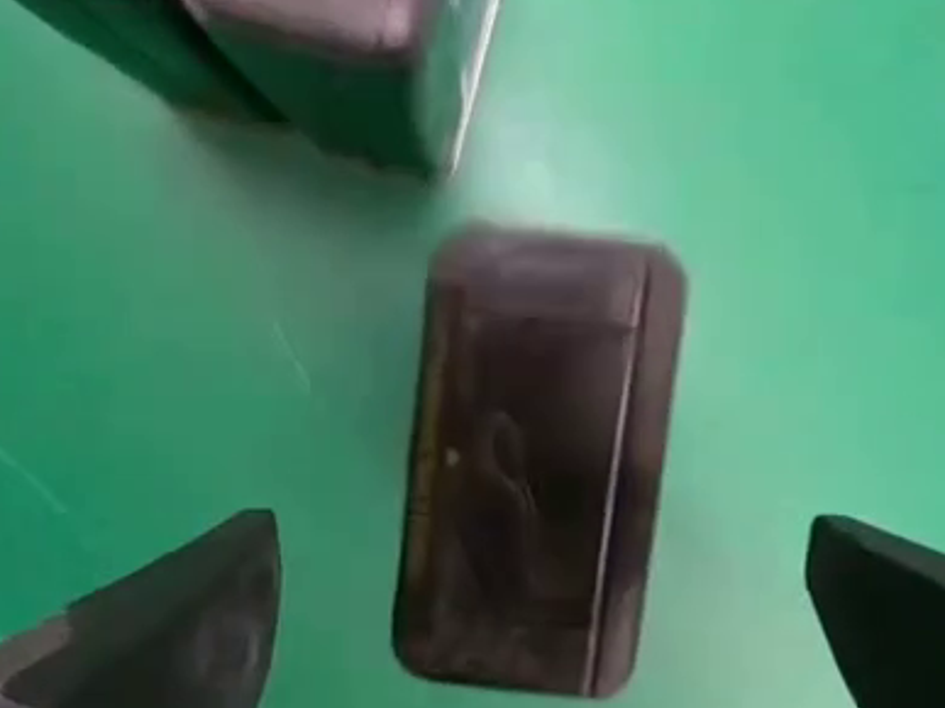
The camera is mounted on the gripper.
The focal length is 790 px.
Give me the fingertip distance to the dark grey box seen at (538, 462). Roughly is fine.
~2 centimetres.

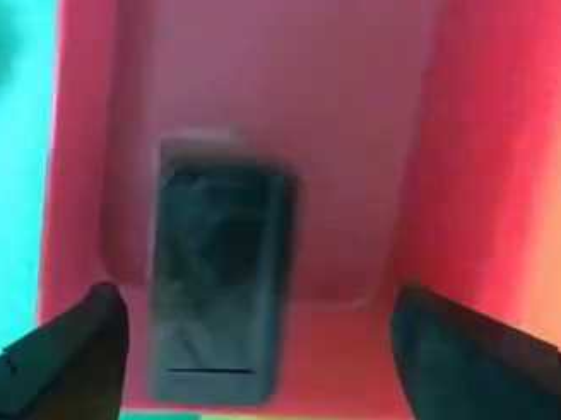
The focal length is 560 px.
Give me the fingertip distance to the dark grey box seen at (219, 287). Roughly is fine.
~2 centimetres.

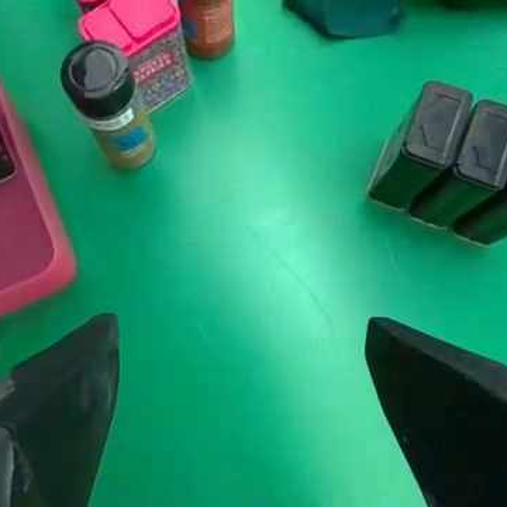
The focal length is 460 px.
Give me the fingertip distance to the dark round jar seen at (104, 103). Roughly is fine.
~22 centimetres.

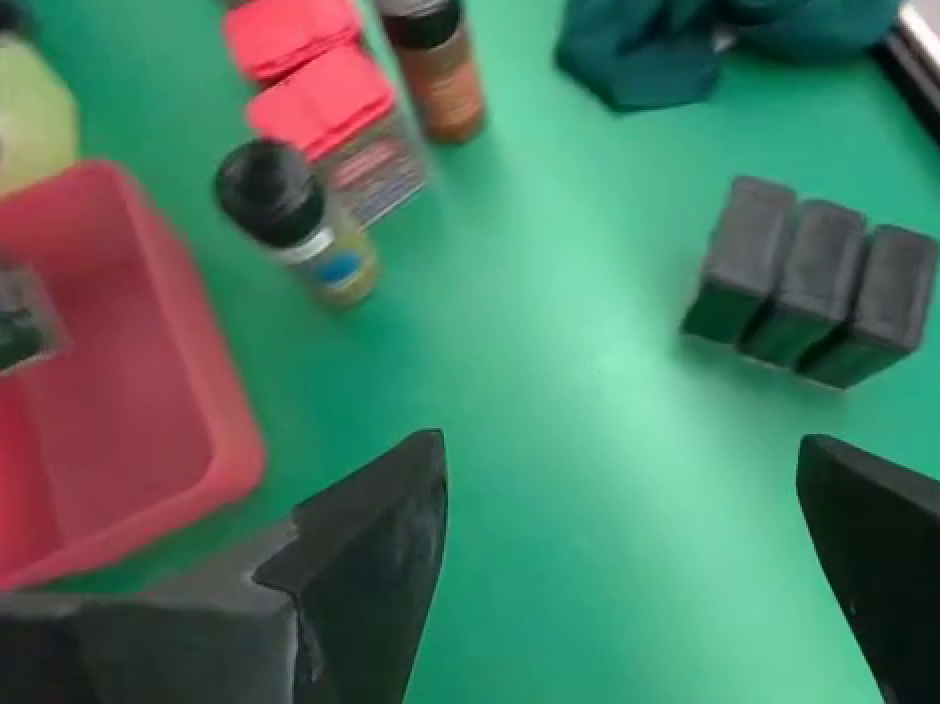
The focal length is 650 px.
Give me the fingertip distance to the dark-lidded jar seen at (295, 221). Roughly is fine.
~23 centimetres.

